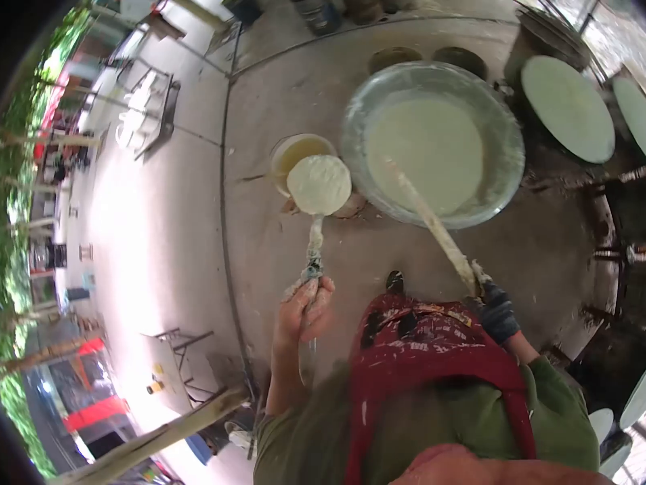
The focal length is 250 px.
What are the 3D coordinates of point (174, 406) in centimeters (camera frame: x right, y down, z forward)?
(-112.6, 113.8, 126.2)

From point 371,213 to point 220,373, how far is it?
1.774 meters

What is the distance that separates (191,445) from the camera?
1305 mm

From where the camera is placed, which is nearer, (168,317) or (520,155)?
(520,155)

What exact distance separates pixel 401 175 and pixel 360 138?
1.244 ft

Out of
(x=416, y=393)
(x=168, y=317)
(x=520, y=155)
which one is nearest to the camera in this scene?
(x=416, y=393)

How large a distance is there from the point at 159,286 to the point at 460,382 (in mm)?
2714

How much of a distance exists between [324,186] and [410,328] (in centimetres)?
31.2

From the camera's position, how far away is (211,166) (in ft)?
5.942

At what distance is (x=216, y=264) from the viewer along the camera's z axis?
175.7 centimetres

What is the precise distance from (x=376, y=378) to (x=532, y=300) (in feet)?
4.422

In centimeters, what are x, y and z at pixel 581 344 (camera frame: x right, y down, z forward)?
(172.8, 66.5, 85.9)

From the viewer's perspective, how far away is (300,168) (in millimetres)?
376

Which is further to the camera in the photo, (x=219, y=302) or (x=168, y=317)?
(x=168, y=317)

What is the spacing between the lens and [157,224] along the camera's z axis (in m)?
2.144

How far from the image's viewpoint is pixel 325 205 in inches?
15.15

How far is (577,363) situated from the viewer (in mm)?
672

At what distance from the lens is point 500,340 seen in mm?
340

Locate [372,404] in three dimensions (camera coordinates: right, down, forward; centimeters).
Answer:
(5.0, 17.8, 22.7)

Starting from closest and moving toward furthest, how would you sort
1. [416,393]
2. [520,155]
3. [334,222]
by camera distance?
[416,393] < [520,155] < [334,222]

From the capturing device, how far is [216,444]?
1405mm

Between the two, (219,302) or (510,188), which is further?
(219,302)

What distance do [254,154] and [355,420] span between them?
1.731 meters
